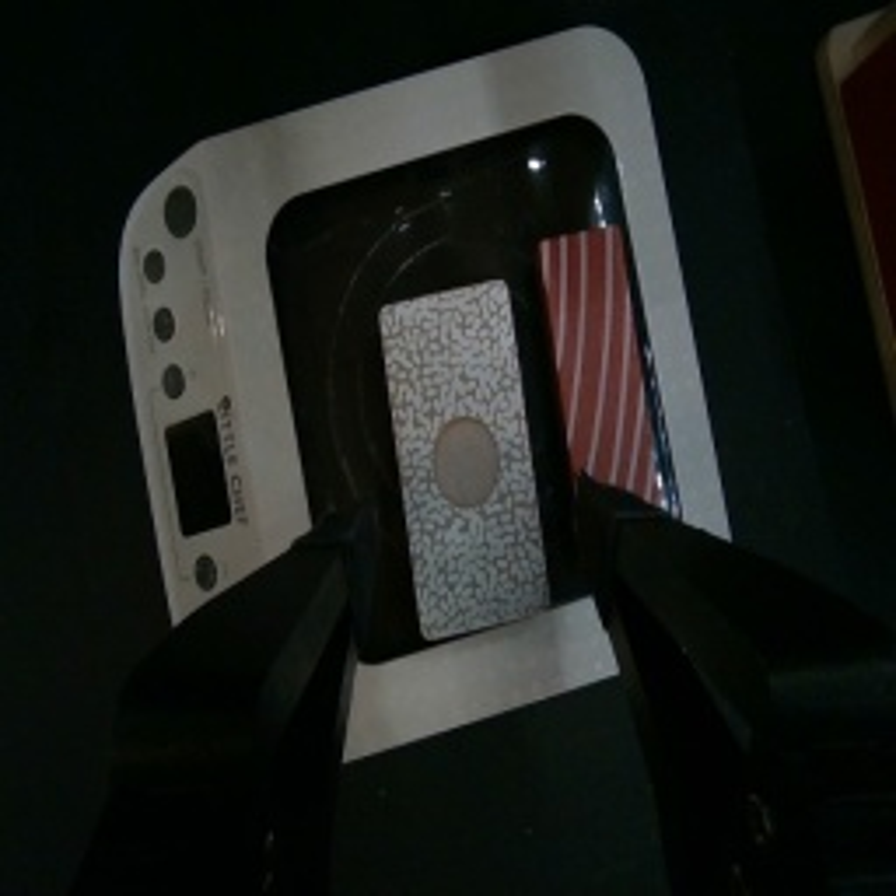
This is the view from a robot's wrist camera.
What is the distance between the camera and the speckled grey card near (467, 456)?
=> 16.6 centimetres
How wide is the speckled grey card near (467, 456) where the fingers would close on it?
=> 3.8 centimetres
